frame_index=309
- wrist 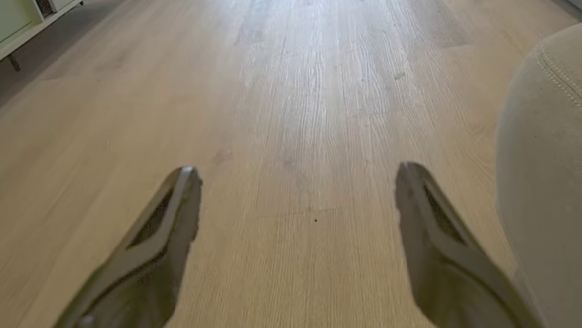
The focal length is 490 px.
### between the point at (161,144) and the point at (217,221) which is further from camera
point at (161,144)

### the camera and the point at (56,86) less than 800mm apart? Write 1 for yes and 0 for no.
0

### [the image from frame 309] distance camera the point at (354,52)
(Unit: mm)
1370

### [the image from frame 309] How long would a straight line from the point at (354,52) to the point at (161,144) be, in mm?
592

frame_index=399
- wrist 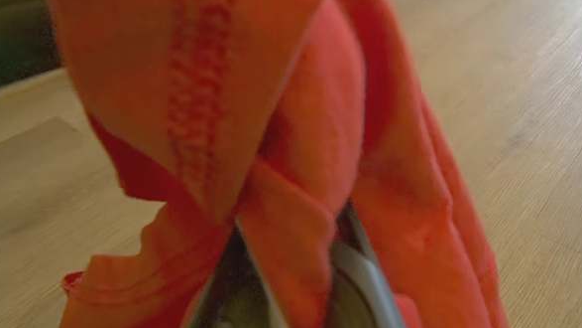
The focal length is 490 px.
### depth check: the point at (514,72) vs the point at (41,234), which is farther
point at (514,72)

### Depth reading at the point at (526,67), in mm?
1161

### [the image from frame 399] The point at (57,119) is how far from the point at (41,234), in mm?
363

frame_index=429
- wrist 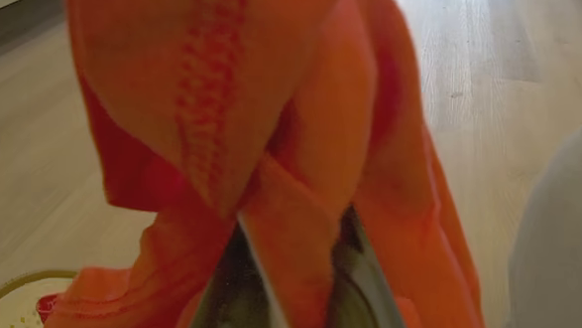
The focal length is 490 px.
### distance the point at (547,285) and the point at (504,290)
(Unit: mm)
295

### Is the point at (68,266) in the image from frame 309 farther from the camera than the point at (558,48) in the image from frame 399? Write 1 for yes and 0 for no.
0

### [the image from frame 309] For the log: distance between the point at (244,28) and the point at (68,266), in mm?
1112

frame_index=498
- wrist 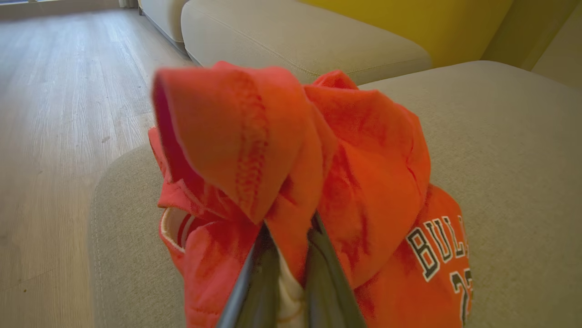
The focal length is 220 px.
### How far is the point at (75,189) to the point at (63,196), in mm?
32

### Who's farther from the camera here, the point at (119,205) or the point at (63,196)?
point at (63,196)

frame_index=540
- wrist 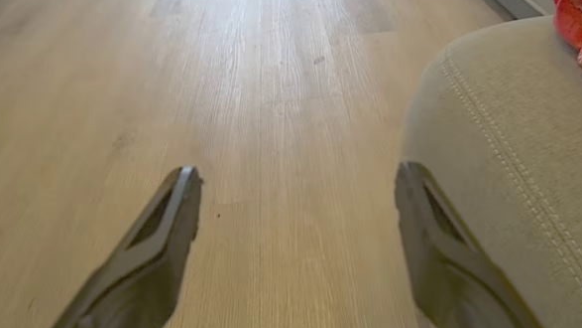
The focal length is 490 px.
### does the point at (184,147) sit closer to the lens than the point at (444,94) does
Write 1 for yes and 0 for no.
0

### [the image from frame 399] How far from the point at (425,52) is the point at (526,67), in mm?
240

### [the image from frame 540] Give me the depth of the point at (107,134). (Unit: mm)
1017

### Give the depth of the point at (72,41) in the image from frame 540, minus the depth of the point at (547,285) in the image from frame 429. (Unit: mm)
971

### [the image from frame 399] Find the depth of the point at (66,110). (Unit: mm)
1107

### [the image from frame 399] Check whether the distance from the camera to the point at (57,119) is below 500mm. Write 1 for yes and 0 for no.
0

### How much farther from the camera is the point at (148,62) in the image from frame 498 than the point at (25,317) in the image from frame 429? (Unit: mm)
749

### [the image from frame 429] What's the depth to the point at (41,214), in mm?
881

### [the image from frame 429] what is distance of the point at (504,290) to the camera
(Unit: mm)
729

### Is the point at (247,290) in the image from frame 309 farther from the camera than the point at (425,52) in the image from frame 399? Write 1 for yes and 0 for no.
0

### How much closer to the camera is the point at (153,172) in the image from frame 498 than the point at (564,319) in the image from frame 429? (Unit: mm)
178

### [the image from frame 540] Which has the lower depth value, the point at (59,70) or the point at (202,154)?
point at (202,154)

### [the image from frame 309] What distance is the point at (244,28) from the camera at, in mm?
1758

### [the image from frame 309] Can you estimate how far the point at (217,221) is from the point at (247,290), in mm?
179

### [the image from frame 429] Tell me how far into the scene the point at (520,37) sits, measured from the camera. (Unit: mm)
1460

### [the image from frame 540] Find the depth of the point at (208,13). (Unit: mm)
1473

